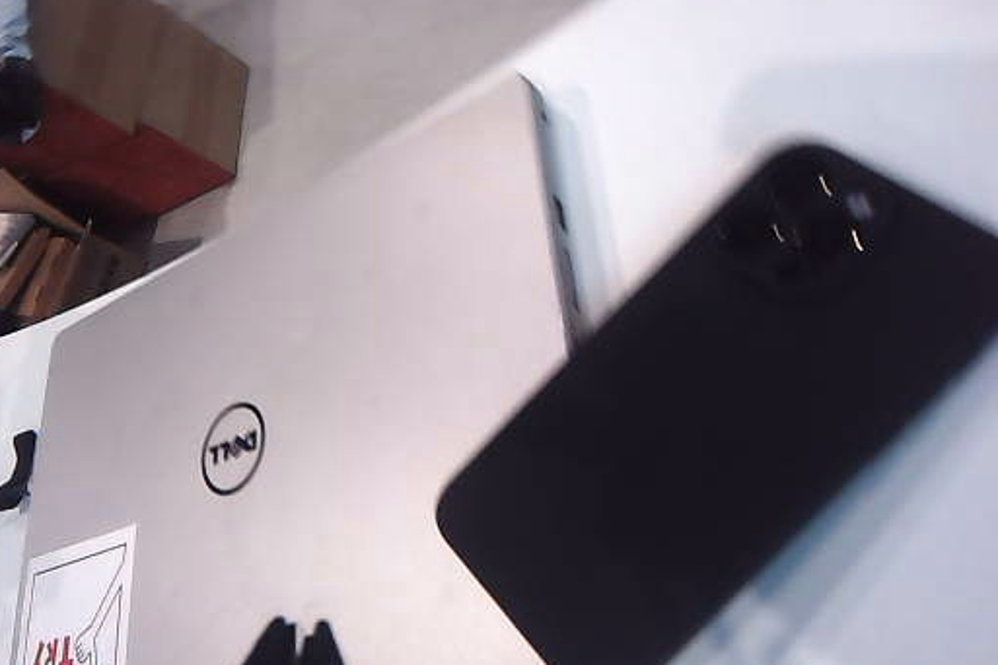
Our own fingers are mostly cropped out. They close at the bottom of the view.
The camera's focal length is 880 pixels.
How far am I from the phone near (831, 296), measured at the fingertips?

Approximately 7.8 in.

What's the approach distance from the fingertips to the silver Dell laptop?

Approximately 9.1 in.

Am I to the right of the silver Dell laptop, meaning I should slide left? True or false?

True.

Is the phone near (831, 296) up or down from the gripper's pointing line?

Down.

